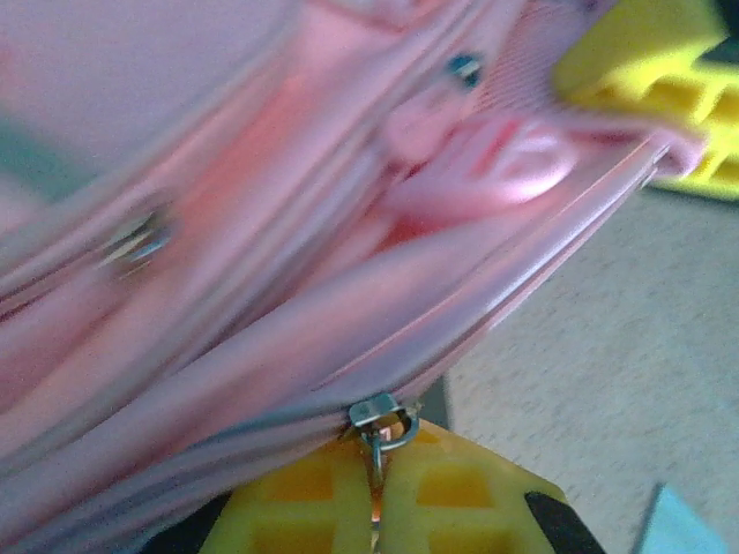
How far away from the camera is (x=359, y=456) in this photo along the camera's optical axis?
7.3cm

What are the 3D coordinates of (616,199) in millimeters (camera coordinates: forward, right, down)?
(102, 56, -18)

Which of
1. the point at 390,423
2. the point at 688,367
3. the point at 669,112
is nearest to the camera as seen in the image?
the point at 390,423

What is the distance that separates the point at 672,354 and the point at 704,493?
8.3cm

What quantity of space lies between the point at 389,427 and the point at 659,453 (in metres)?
0.26

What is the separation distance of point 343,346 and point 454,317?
0.065 feet

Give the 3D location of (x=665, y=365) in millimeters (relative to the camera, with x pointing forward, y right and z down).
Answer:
(290, 193, 58)

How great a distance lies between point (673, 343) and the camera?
30.0 centimetres

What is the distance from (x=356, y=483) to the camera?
0.07m

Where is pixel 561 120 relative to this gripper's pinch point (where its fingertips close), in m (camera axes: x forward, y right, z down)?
(0.024, 0.049, -0.075)

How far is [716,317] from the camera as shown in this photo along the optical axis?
1.076 feet

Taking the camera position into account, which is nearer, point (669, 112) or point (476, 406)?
point (669, 112)

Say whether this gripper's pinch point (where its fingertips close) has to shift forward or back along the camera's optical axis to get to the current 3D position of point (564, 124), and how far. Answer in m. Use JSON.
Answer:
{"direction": "forward", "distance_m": 0.023}

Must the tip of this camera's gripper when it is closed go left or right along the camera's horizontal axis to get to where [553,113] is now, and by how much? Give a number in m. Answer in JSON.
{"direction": "right", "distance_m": 0.048}

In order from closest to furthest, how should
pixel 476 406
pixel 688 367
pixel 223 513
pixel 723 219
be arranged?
pixel 223 513, pixel 476 406, pixel 688 367, pixel 723 219

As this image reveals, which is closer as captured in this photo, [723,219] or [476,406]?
[476,406]

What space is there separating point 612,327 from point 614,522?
11.2cm

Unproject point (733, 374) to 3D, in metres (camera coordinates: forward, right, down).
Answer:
(0.313, 0.256, 0.069)

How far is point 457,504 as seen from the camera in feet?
0.20

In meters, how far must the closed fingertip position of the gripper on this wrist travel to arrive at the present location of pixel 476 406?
0.15

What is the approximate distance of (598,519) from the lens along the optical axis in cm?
23.1

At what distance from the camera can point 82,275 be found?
0.09 metres

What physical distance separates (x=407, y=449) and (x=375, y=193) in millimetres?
53

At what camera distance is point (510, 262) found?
0.08 meters

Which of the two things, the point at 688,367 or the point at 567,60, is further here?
the point at 688,367

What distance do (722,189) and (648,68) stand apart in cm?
4.5

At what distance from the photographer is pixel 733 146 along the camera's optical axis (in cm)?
11.1
